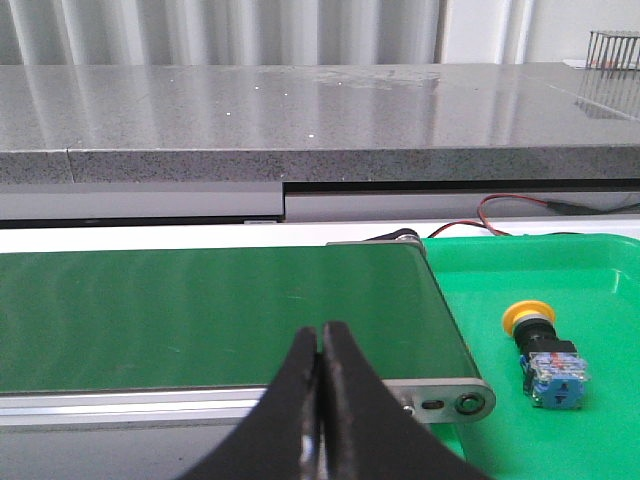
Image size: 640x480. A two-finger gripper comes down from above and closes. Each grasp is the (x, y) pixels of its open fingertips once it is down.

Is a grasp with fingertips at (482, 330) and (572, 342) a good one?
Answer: Yes

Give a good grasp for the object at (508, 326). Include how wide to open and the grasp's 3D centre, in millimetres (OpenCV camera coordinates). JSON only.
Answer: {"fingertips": [[501, 373], [592, 382]], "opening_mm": 59, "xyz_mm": [158, 103, 342]}

